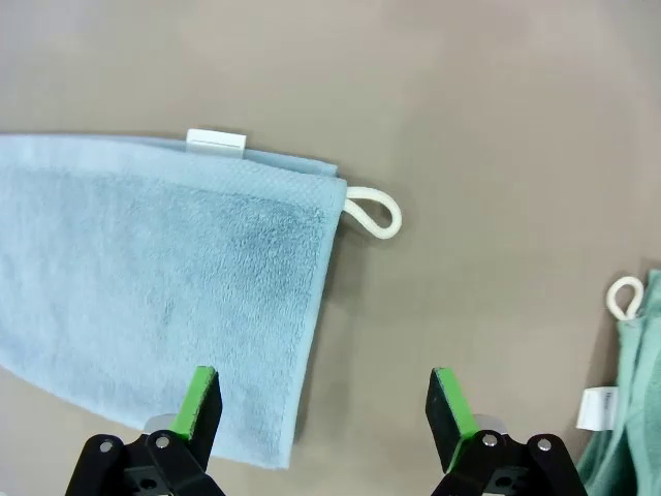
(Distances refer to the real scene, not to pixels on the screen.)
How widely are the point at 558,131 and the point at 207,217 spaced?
191 mm

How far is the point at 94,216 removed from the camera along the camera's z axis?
0.188m

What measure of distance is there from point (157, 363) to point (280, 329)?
3.27 inches

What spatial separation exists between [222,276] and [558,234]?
18.1cm

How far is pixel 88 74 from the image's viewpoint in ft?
0.566

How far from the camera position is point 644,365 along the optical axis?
169 millimetres

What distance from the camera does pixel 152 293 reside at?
0.636 ft

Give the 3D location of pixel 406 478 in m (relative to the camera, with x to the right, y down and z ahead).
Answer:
(0.048, 0.145, 0.210)

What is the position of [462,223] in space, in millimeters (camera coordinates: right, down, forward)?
(64, -16, 178)

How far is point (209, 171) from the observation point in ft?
0.567

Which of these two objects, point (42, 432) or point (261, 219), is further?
point (42, 432)

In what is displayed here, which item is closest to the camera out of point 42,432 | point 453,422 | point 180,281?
point 453,422

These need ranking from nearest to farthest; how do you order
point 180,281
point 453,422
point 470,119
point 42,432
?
point 453,422, point 470,119, point 180,281, point 42,432

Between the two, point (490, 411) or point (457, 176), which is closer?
point (457, 176)

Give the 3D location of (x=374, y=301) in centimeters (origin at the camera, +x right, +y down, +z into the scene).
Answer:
(2.1, 2.3, 18.8)

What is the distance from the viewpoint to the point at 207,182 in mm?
175

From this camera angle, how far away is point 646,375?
0.557ft

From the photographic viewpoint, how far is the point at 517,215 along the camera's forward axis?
176 mm

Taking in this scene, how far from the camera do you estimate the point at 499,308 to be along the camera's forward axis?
0.185 meters

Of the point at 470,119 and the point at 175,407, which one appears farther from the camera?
the point at 175,407

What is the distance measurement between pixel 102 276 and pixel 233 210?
0.095 metres

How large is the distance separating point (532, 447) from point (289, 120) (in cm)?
16.7

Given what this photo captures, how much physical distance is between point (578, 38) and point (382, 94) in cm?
12.7
